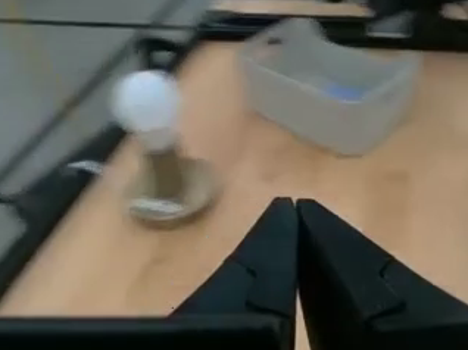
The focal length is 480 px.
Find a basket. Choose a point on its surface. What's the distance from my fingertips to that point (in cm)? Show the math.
Where the fingertips would meet: at (292, 214), depth ≈ 11.0 cm
Basket: at (343, 109), depth ≈ 51.0 cm
Ahead = object depth - fingertip depth = 51.0 - 11.0 = 40.0 cm
Right of the fingertips ≈ 9.2 cm
Down from the fingertips ≈ -4.2 cm
Total distance = √(ahead² + right² + down²) = √(40.0² + 9.2² + (-4.2)²) = 41.3 cm
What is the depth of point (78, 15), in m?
3.133
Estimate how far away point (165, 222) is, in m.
0.482
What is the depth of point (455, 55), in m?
0.718
